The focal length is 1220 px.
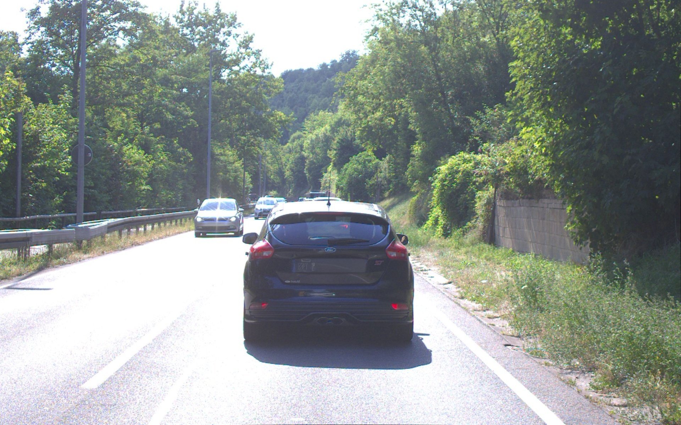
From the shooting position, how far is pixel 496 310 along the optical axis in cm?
1671

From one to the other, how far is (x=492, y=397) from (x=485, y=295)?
912 cm

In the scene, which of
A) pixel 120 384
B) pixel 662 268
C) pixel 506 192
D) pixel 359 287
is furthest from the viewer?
pixel 506 192

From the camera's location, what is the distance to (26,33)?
59.0 meters

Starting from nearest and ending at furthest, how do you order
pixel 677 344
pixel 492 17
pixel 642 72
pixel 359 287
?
pixel 677 344 → pixel 359 287 → pixel 642 72 → pixel 492 17

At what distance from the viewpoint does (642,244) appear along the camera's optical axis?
1778 centimetres

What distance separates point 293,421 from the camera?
26.8 feet

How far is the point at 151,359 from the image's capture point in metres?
11.2

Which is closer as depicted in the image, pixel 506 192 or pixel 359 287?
pixel 359 287

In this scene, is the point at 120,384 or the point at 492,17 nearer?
the point at 120,384

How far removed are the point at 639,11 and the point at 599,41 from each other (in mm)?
838

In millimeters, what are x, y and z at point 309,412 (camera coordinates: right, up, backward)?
(-206, -1430, -8562)

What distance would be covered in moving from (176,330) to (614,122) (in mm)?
7654

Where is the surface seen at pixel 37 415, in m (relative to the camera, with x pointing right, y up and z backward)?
(-2.07, -1.42, -8.39)

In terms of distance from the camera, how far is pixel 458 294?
1917 cm

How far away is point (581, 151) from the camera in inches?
737

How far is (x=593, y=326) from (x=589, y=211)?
7.85 metres

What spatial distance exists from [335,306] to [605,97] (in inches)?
311

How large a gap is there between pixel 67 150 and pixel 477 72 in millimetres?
20087

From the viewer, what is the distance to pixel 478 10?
56773mm

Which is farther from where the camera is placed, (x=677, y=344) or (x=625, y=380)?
(x=625, y=380)

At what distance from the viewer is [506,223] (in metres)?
32.5

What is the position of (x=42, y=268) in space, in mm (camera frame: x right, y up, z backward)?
(-5798, -1186, -23859)
